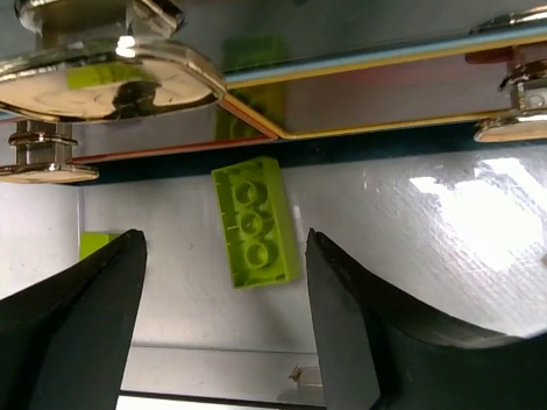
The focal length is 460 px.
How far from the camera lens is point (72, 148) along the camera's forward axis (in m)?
0.17

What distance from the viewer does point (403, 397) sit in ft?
0.21

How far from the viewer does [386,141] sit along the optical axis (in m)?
0.25

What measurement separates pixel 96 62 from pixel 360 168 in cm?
20.1

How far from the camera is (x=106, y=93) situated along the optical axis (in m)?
0.08

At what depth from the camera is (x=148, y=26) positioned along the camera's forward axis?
0.232 ft

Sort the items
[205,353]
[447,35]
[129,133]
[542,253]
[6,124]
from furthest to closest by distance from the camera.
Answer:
[205,353], [542,253], [129,133], [6,124], [447,35]

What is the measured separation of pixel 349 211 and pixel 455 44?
16.1 cm

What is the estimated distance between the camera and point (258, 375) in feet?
0.86

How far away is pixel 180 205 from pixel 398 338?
8.88 inches

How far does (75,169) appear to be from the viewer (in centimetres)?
16.1

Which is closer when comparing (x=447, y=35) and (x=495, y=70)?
(x=447, y=35)

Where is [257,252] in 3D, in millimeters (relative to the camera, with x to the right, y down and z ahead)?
(-9, 24, 239)

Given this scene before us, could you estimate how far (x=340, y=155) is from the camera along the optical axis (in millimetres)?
254

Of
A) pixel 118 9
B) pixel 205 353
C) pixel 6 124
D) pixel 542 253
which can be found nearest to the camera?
pixel 118 9

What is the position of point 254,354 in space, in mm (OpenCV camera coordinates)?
(-11, 85, 263)

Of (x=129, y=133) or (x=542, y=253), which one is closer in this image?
(x=129, y=133)

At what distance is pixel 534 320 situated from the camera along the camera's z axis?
22.6cm

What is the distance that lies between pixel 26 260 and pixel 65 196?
2.20 inches

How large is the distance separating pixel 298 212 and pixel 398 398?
0.20 meters

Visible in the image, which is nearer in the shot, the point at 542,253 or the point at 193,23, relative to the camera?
the point at 193,23

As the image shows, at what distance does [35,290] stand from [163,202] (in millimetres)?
195

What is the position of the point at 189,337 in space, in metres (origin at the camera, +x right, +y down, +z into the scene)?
(-0.051, 0.080, 0.275)
